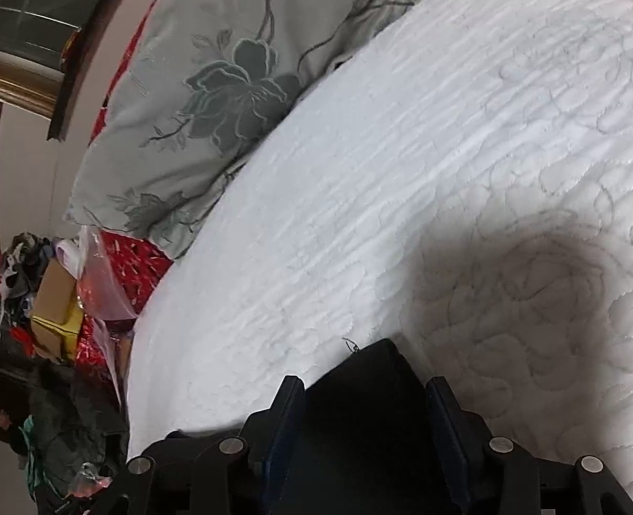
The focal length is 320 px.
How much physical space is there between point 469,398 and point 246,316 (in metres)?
0.192

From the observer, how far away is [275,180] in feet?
1.028

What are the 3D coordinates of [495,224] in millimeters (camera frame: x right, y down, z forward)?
(74, -16, 121)

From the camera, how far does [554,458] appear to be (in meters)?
0.069

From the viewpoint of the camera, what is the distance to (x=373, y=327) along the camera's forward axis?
154mm

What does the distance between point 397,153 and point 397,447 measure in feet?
0.535

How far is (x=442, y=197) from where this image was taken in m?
0.149

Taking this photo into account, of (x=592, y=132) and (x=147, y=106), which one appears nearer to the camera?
(x=592, y=132)

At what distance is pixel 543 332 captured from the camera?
9.0cm

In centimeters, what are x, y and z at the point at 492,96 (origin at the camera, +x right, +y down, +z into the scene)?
(9.2, -9.3, 14.4)

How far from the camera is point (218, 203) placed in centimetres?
47.8

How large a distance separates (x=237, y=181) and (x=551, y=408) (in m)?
0.419

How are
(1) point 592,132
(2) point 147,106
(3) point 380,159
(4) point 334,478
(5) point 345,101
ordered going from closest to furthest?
(1) point 592,132, (4) point 334,478, (3) point 380,159, (5) point 345,101, (2) point 147,106

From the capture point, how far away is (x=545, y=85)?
118mm

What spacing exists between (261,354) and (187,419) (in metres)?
0.156

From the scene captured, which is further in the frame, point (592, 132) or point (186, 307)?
point (186, 307)

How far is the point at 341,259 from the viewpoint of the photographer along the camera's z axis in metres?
0.192

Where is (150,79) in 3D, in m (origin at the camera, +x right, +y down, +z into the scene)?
(-0.219, -0.233, 0.331)

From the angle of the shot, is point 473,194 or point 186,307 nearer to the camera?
point 473,194

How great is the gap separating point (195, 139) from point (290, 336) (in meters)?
0.332

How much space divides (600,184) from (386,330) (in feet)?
0.383

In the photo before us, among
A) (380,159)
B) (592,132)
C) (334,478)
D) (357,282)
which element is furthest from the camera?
(380,159)

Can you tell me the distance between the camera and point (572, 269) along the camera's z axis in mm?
89
